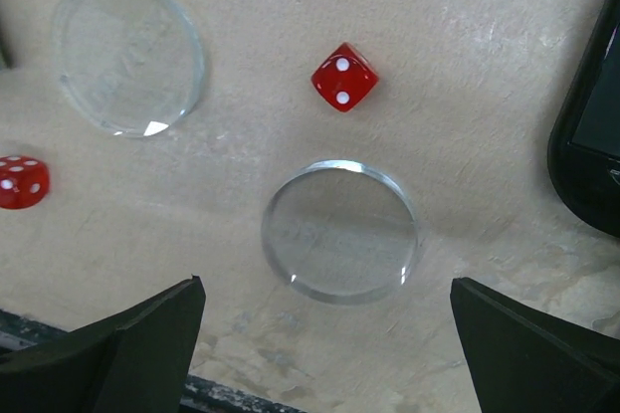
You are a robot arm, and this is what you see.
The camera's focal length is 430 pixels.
Prompt: How far is the die at column 345, row 79 from the end of the gripper fingers? Tell me briefly.
Response: 0.069 metres, roughly.

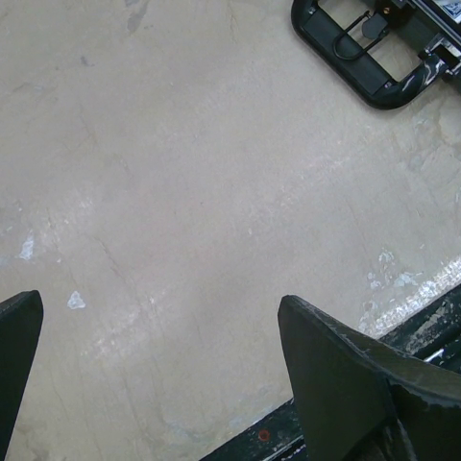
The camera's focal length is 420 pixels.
Prompt: How far is the black case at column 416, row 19 from the end of the gripper fingers? Tell me briefly.
Response: 0.334 metres, roughly.

